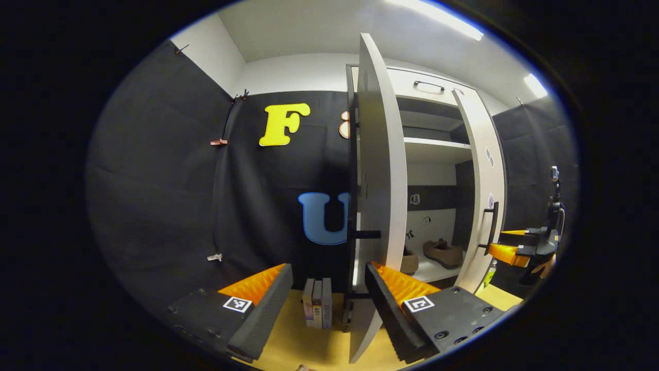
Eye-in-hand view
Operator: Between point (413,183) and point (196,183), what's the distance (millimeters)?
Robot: 979
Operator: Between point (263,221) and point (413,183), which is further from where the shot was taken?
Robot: point (263,221)
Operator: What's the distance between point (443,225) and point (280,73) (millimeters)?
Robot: 1607
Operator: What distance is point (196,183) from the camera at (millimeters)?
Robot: 591
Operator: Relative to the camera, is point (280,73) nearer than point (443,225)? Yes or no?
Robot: no
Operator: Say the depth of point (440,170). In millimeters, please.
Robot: 607
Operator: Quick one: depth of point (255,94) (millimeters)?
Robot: 966
